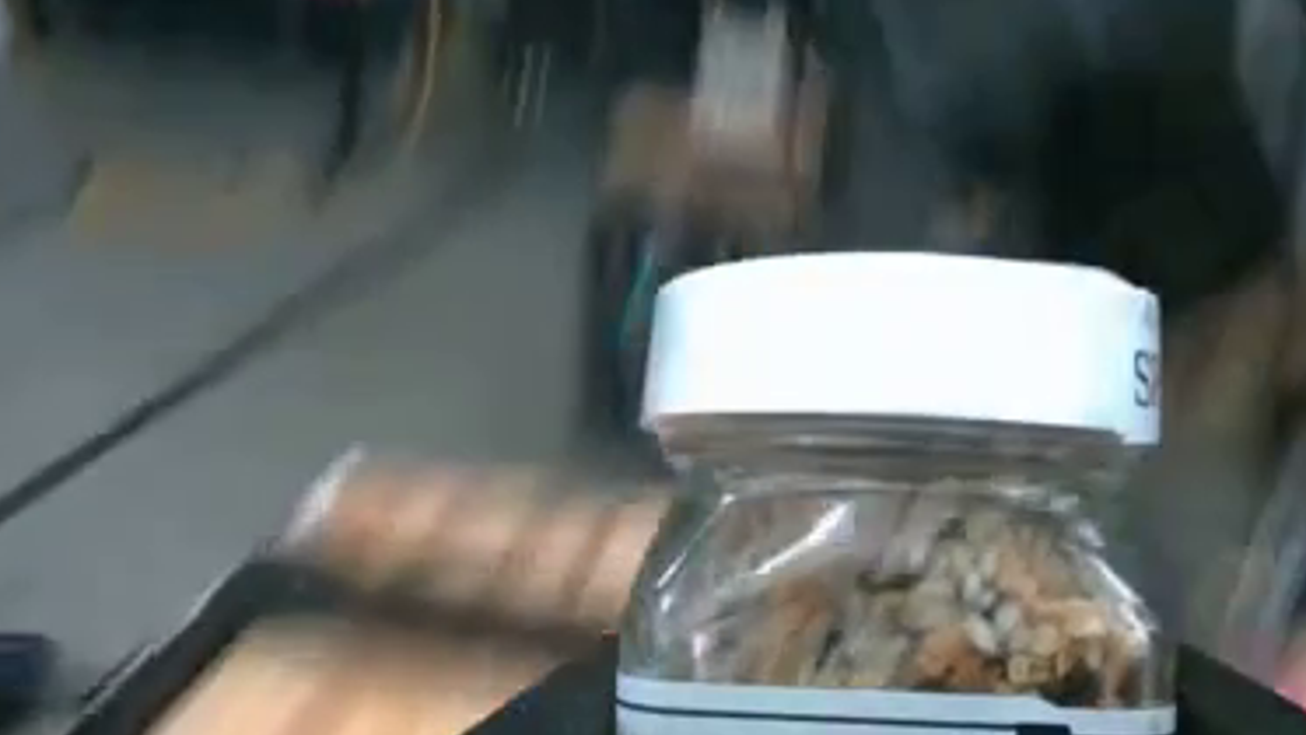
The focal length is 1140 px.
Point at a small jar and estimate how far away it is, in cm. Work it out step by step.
Location: (898, 684)
Edges: (620, 677), (1170, 688)
Size in pixels = √((1170 - 620)² + (688 - 677)²) = 550 px
Physical size ≈ 4.2 cm
Depth = focal length · physical size / size in pixels = 1140 · 4.2 / 550 = 8.7 cm
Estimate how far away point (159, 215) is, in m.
4.048
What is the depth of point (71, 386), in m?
2.894
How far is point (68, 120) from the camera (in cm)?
448.8
